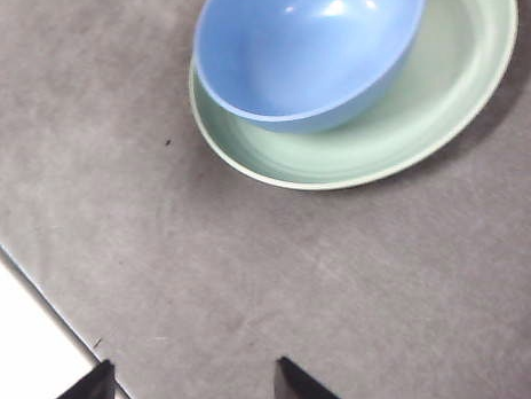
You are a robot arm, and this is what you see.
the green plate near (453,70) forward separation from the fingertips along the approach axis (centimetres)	22
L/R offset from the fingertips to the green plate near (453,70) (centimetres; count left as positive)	-15
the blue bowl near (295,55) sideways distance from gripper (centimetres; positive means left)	-7
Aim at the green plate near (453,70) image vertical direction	up
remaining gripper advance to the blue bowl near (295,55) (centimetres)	28
